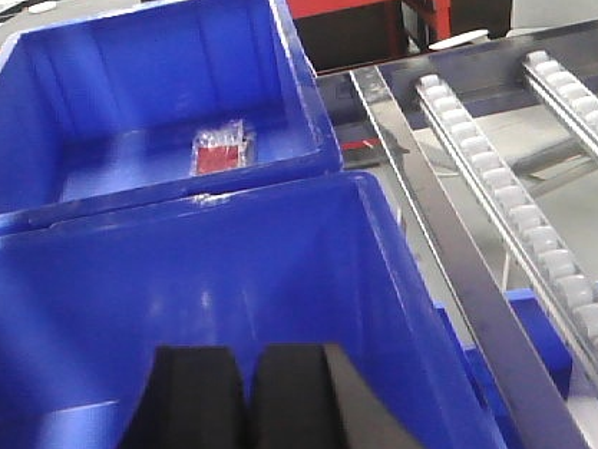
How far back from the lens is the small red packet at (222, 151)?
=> around 83.3 cm
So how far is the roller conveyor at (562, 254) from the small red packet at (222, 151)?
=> around 38.4 cm
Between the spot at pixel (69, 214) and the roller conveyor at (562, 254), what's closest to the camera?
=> the spot at pixel (69, 214)
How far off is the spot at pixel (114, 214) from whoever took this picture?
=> around 49.9 cm
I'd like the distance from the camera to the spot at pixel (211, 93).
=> around 93.9 cm
